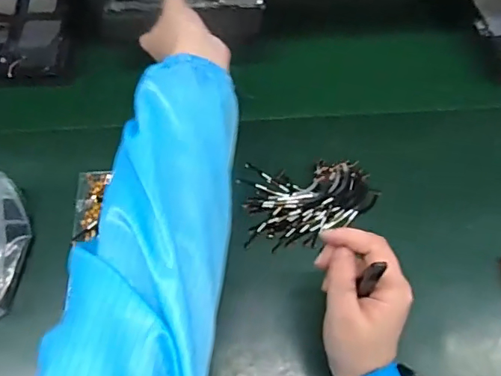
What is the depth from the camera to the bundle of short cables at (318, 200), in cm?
46.5
